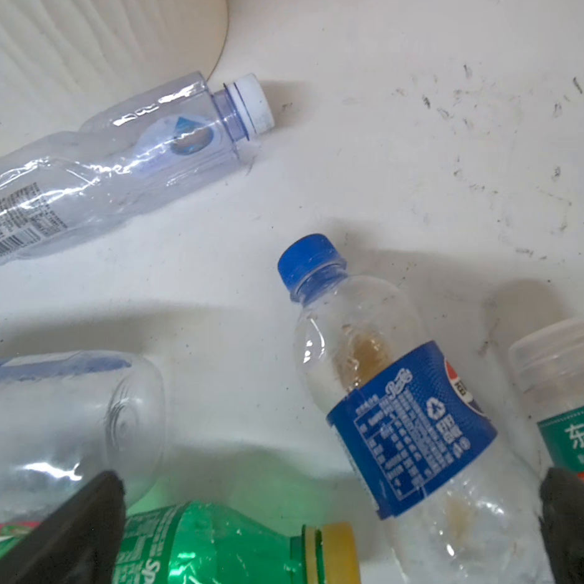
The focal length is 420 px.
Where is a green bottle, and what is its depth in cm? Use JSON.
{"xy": [212, 576], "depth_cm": 15.1}
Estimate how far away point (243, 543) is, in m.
0.162
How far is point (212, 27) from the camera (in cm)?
29.1
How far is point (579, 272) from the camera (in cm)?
22.7
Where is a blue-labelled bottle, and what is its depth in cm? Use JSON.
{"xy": [453, 491], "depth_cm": 14.5}
